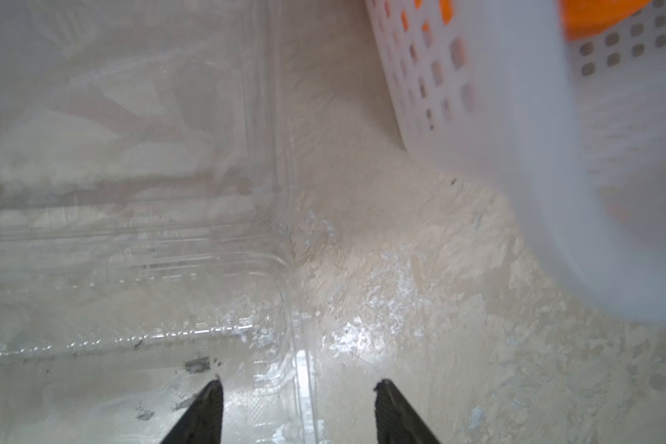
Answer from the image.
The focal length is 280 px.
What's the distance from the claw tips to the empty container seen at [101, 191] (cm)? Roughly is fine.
13cm
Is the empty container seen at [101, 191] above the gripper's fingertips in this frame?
yes
